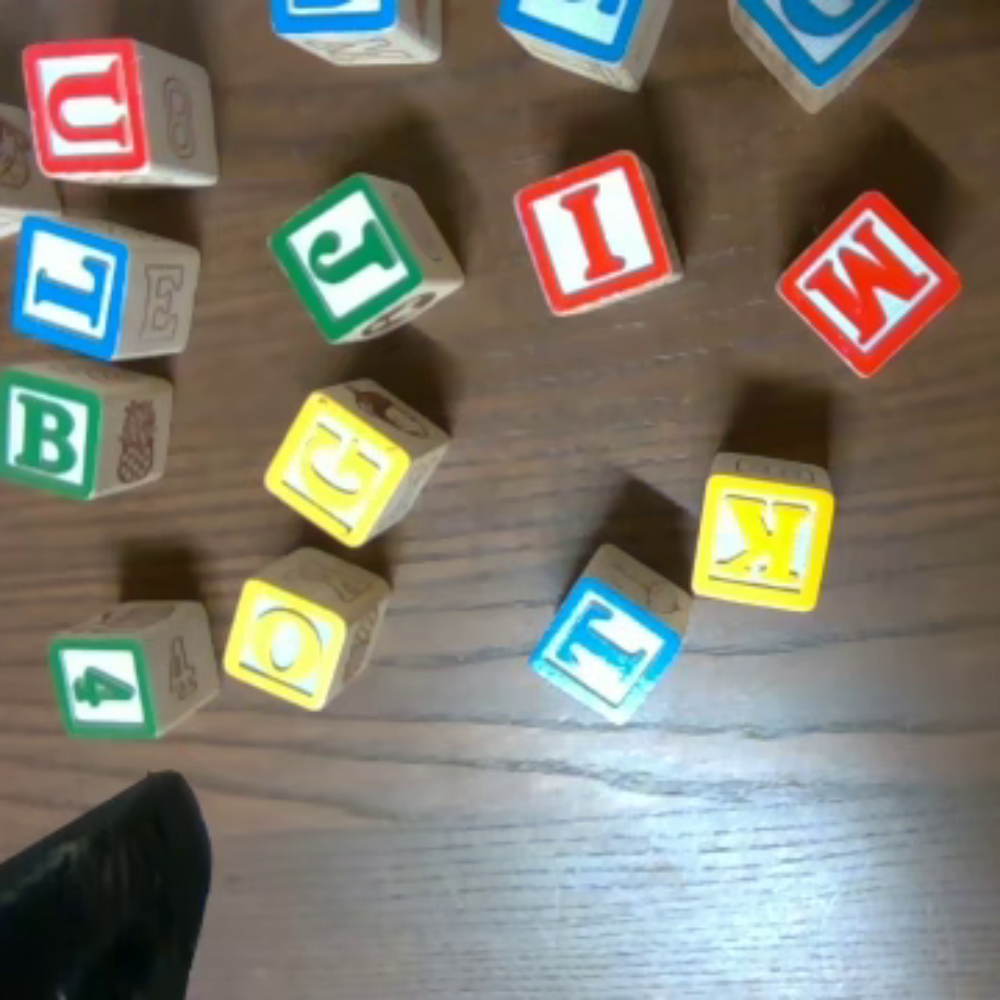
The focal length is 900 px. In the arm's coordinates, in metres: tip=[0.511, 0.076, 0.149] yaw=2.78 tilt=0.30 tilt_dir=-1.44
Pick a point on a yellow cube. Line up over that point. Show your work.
Yellow cube: pixel (362, 448)
Where the gripper would land: (711, 555)
Gap right in the picture ≈ -0.087 m
Gap up in the picture ≈ 0.024 m
Picture right, in the arm's axes = (cos(yaw), sin(yaw)) = (cos(2.78), sin(2.78)) = (-0.935, 0.354)
Picture up, in the arm's axes = (-sin(yaw), cos(yaw)) = (-0.354, -0.935)
Move = gap right · picture right + gap up · picture up = -0.087 · (-0.935, 0.354) + 0.024 · (-0.354, -0.935) = (0.073, -0.053) m
Target = tip + move = (0.511, 0.076) + (0.073, -0.053) = (0.584, 0.023) m
Distance to move = √(0.073² + (-0.053)²) = 0.090 m
Lined up before moving (within 0.02 m)? 0.090 ≥ 0.02, so no
